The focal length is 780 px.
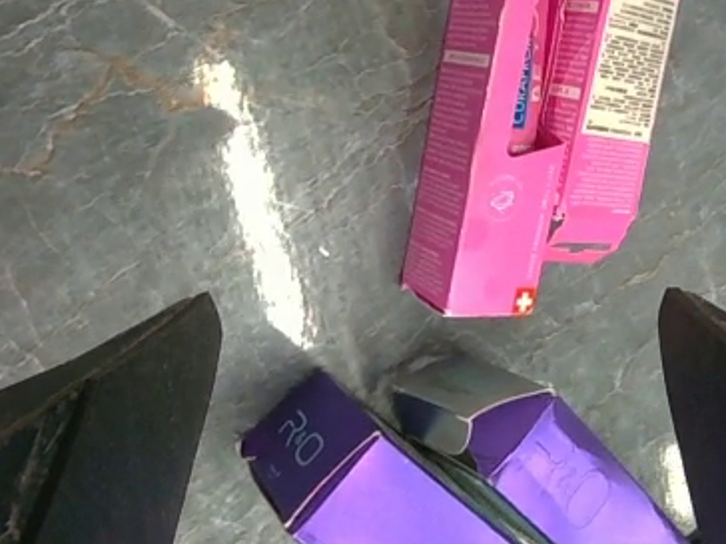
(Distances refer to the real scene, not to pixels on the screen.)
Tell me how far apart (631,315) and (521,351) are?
0.203ft

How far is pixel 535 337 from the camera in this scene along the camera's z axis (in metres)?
0.326

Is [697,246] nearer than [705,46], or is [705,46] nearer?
[705,46]

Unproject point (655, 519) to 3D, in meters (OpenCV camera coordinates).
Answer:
(0.120, 0.102, 0.317)

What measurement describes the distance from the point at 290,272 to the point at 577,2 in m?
0.135

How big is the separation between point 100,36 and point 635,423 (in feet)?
0.948

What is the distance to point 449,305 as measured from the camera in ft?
0.860

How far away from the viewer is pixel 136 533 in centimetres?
11.6

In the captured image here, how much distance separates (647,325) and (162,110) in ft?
0.780

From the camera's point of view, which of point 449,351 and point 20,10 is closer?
point 20,10

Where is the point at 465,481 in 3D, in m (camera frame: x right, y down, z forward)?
(0.038, 0.075, 0.286)

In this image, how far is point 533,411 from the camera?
27.1cm

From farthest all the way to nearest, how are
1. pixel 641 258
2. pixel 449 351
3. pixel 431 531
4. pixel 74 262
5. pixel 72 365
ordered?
1. pixel 641 258
2. pixel 449 351
3. pixel 431 531
4. pixel 74 262
5. pixel 72 365

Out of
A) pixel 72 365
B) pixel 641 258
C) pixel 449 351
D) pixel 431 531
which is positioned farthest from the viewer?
pixel 641 258

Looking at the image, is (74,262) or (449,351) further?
(449,351)

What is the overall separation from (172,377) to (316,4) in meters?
0.154

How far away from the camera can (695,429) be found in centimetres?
12.4

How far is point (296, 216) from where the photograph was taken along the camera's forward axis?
263mm

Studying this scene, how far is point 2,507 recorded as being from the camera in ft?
0.272

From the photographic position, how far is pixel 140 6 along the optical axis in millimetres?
223

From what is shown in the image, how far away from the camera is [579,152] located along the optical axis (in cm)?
26.7

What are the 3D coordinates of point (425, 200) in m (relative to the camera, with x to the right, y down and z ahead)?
(0.022, -0.025, 0.273)

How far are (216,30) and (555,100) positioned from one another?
117 mm
